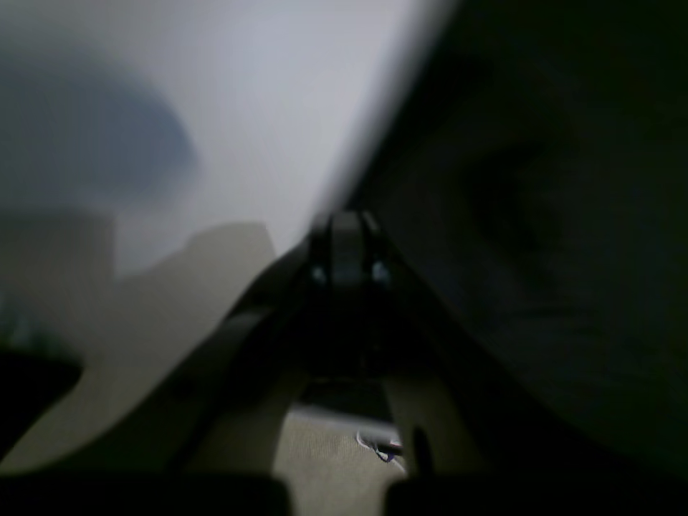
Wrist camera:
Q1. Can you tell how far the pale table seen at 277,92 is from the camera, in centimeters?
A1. 16.1

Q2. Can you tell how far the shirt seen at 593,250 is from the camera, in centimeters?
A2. 18.5

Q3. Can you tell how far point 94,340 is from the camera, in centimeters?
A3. 17.2

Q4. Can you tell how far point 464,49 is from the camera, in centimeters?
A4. 16.3

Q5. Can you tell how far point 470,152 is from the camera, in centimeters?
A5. 17.0

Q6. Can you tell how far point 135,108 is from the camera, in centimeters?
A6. 16.0

